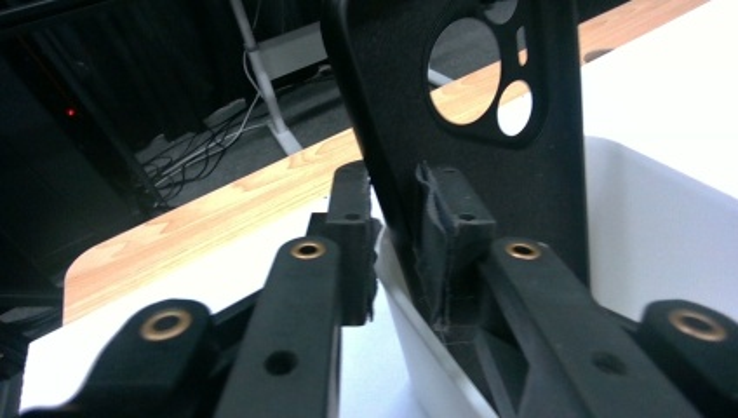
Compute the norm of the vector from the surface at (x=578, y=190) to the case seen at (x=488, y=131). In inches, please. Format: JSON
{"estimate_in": 2.0}

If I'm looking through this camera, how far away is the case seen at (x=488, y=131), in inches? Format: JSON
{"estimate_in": 4.4}

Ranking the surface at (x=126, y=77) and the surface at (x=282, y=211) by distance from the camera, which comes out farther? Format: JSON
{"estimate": "surface at (x=126, y=77)"}

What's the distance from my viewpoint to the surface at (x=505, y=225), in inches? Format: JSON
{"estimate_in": 4.8}

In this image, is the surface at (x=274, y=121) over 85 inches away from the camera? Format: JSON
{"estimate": false}

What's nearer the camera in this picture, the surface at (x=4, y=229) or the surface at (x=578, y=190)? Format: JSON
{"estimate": "surface at (x=578, y=190)"}

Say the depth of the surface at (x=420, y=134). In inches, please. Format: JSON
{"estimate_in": 3.9}

